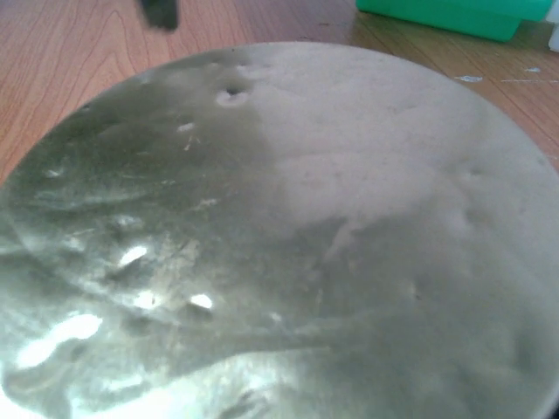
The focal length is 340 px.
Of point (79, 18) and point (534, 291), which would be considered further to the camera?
point (79, 18)

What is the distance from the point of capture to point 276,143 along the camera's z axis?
5.6 cm

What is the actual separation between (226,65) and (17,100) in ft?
0.58

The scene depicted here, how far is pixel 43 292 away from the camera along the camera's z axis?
40 mm

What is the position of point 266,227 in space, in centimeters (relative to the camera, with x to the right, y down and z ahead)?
(-0.2, 0.2, 4.6)

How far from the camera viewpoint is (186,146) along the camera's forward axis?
55mm

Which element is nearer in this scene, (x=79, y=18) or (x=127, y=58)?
(x=127, y=58)

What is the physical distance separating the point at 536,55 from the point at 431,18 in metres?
0.06

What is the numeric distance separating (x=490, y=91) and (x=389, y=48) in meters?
0.06

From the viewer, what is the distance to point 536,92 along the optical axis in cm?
17.5

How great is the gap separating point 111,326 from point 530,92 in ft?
0.70

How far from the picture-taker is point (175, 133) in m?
0.06

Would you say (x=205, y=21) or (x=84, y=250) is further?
(x=205, y=21)

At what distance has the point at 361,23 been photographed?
23.0 centimetres

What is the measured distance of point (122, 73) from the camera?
0.642ft

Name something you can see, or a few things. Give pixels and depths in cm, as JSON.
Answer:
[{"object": "lid", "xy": [288, 227], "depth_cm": 4.6}]

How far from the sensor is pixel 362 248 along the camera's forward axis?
1.72 inches

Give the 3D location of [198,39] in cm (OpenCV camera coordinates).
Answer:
(-5.3, -11.0, 22.0)
